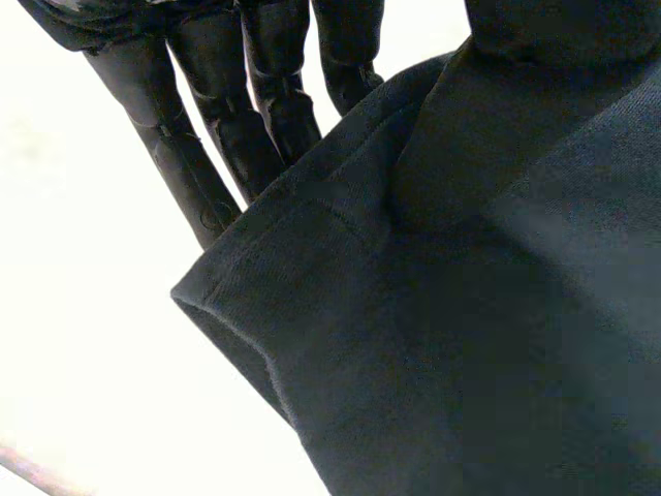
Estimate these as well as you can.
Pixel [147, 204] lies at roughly 56.8cm from the camera.
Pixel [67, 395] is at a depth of 55.7cm.
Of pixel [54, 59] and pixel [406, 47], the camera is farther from pixel [406, 47].
